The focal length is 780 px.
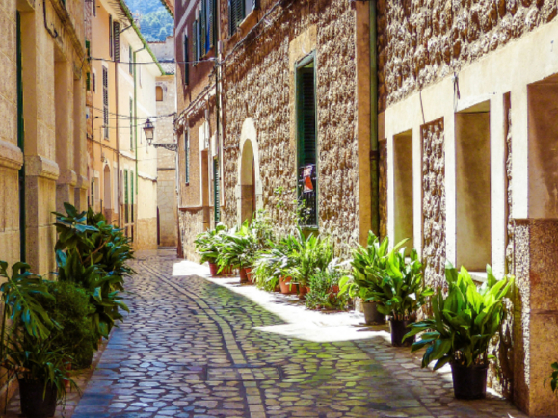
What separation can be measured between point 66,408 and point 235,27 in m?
12.0

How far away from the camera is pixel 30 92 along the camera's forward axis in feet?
23.1

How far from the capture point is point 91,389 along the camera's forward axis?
19.5 ft

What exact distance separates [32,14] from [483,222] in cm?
442

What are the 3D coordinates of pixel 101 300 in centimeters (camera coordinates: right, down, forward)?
(-154, 79, 674)

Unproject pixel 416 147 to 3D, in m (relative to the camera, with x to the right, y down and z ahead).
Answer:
(1.37, -0.61, 7.72)

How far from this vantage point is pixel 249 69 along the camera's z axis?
50.2ft

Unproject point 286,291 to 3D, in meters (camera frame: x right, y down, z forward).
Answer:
(0.12, 1.30, 12.22)

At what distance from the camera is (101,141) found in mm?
23077

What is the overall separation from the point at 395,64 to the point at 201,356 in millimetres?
3830

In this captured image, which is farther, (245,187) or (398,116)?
(245,187)

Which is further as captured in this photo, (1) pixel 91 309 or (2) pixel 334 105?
(2) pixel 334 105

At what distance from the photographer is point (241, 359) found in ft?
23.5

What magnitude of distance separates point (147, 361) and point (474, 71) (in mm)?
3792

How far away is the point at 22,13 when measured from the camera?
23.2 feet

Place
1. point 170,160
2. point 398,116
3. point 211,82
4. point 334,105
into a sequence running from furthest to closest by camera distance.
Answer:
point 170,160 > point 211,82 > point 334,105 > point 398,116

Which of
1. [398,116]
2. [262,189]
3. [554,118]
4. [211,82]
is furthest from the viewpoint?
[211,82]

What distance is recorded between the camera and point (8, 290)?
4971 mm

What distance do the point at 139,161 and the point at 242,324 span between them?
24422mm

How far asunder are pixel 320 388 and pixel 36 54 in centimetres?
394

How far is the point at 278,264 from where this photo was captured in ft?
39.8

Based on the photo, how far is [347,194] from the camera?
9.99 meters

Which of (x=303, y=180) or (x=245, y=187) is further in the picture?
(x=245, y=187)
